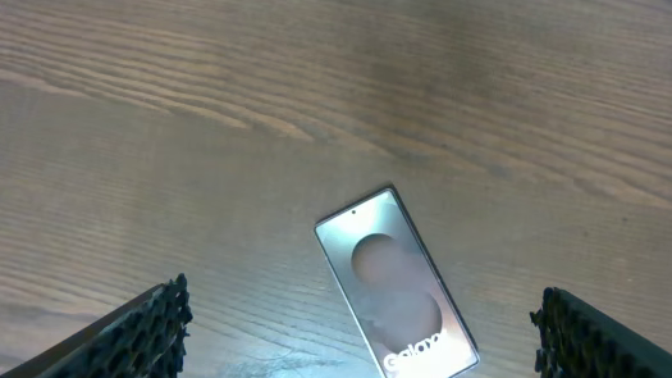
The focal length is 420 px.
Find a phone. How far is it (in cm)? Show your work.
Pixel: (417, 338)
Endpoints: (354, 316), (438, 273)
Size in pixels = √((438 − 354)² + (316 − 273)²) = 94 px
Physical size ≈ 8.0 cm
Distance from the camera = focal length × physical size / size in pixels = 420 × 8.0 / 94 = 35.7 cm
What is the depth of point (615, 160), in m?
0.382
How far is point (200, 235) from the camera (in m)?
0.368
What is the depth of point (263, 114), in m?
0.389
